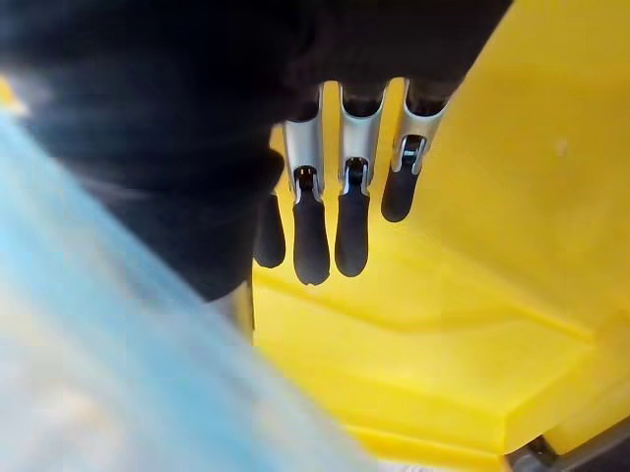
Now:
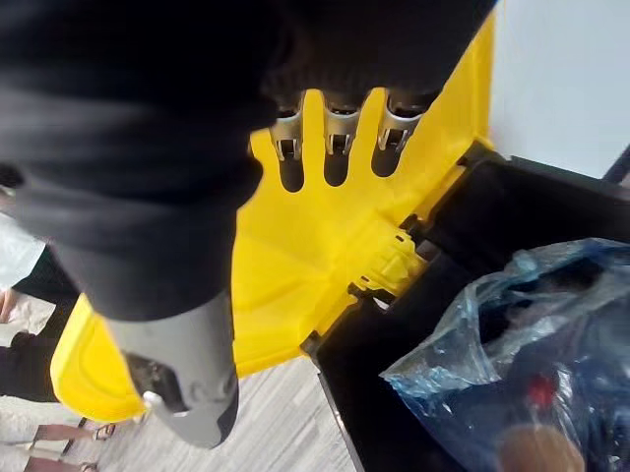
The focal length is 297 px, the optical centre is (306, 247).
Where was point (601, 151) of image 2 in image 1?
out of view
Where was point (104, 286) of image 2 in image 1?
on the gripper
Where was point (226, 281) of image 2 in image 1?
on the gripper
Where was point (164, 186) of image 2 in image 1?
on the gripper
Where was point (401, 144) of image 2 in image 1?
on the gripper
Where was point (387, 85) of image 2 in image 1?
on the gripper
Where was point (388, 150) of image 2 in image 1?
on the gripper
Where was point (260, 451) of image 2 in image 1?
out of view
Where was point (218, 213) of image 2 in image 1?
on the gripper
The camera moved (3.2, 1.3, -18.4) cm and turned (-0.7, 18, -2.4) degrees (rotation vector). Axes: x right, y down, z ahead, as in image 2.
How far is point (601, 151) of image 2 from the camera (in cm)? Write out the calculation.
In image 1: out of view, so can't triangulate
Depth by eye ≈ 48.1 cm
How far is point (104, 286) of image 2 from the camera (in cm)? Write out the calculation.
In image 1: it moves with the camera, so can't triangulate
Depth by eye ≈ 6.2 cm
